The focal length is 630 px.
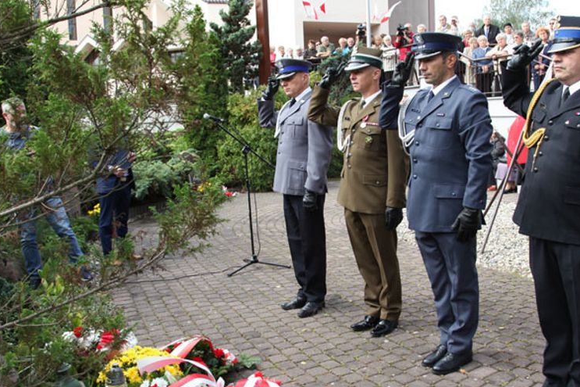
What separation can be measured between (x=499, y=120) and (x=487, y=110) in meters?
12.3

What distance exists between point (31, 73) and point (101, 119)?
459 millimetres

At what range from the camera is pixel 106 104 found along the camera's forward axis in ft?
7.09

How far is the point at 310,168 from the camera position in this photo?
5622 millimetres

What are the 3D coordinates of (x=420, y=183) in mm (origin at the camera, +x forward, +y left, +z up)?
(4424, -906, 70)

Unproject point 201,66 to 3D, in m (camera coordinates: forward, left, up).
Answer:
(2.22, 0.31, 0.44)

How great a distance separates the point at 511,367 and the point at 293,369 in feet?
4.95

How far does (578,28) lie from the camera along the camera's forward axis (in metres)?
3.52

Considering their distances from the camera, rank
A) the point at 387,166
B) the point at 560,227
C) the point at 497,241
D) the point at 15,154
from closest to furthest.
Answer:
the point at 15,154 < the point at 560,227 < the point at 387,166 < the point at 497,241

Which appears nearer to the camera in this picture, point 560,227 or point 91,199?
point 91,199

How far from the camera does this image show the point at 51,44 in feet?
6.95

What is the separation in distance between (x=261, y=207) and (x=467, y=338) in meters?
8.55

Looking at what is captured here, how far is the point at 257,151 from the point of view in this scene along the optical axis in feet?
49.5

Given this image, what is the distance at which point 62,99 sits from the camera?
2177 millimetres

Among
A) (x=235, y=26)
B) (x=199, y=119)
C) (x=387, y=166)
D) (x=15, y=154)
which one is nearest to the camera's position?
(x=15, y=154)

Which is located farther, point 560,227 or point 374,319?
point 374,319

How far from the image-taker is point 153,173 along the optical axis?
12012mm

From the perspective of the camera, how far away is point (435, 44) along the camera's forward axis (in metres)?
4.32

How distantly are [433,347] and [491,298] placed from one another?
5.34 ft

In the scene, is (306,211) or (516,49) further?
(306,211)

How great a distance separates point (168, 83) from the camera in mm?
2219

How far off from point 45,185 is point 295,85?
4012mm

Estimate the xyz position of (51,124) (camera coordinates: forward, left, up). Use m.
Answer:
(2.16, 0.81, 0.23)
